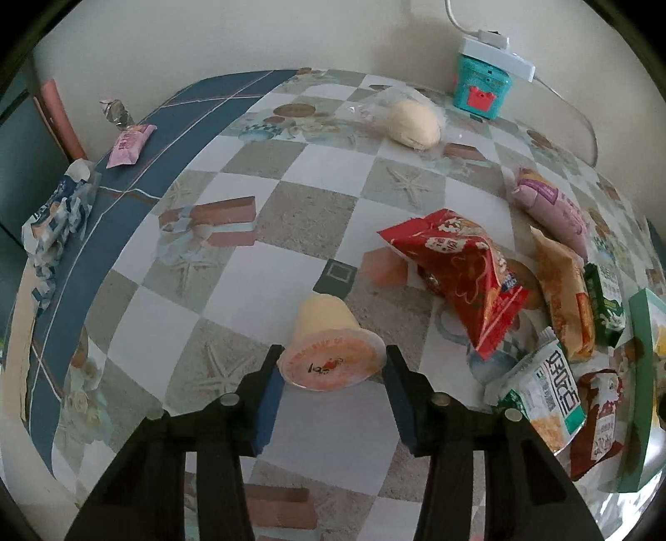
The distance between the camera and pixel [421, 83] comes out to 31.7 cm.
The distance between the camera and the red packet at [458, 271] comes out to 11.3 cm.
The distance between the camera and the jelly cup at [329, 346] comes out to 10.5 cm.
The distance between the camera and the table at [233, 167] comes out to 20.9 cm.
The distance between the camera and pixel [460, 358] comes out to 13.3 cm.
